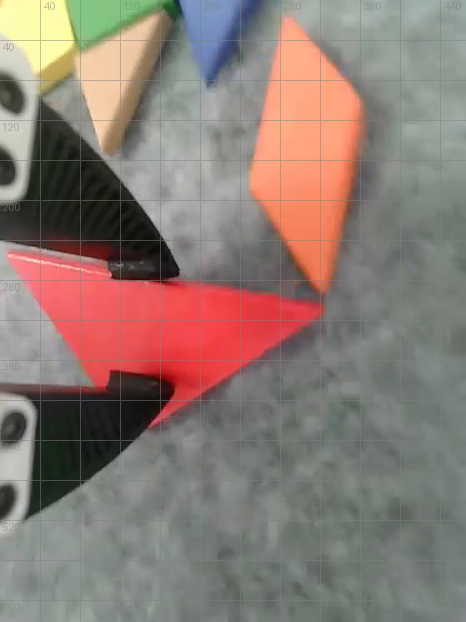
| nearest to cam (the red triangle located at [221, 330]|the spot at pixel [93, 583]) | The red triangle located at [221, 330] |
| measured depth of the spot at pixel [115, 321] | 0.130 meters |
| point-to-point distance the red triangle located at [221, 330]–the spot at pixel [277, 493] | 0.047 meters |
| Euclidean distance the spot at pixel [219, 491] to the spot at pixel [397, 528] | 0.047 meters |
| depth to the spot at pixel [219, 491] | 0.125 meters |
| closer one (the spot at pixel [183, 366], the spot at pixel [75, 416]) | The spot at pixel [75, 416] |
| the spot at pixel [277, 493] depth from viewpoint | 0.118 meters |
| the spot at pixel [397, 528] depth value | 0.105 meters |
